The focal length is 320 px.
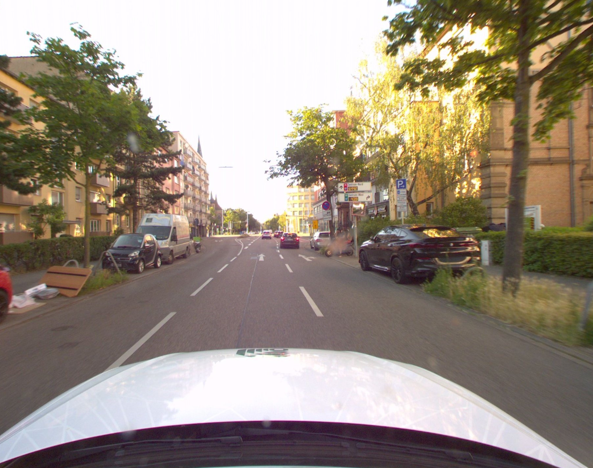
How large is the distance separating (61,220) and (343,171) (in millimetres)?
19480

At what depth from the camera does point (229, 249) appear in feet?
89.9

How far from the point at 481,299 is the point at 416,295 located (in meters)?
1.47

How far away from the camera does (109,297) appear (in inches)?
293

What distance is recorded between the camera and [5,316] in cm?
517

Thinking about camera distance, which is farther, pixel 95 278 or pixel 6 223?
pixel 6 223

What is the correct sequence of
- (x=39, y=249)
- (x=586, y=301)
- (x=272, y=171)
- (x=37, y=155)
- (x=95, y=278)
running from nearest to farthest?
(x=586, y=301)
(x=37, y=155)
(x=95, y=278)
(x=39, y=249)
(x=272, y=171)

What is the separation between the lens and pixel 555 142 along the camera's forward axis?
20311 millimetres

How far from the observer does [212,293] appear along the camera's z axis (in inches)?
300

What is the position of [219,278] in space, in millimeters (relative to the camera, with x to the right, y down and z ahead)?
(-2522, 1417, 10023)

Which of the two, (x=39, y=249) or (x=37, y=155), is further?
(x=39, y=249)

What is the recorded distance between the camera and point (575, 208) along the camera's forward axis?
20339mm

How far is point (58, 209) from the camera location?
2024 centimetres

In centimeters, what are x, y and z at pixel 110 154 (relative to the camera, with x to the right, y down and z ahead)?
(-516, -216, 817)

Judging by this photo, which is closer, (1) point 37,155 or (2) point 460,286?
(2) point 460,286

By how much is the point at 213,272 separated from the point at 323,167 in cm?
1076

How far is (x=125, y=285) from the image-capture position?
9223 millimetres

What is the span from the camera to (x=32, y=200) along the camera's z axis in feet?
67.0

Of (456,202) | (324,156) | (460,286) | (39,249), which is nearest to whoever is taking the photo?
(460,286)

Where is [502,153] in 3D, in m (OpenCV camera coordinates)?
(11.66, -4.57, 19.90)

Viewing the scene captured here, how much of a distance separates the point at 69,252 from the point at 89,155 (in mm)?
8290

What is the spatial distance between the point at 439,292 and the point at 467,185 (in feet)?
56.0

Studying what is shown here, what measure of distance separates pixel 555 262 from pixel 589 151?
14.1 m
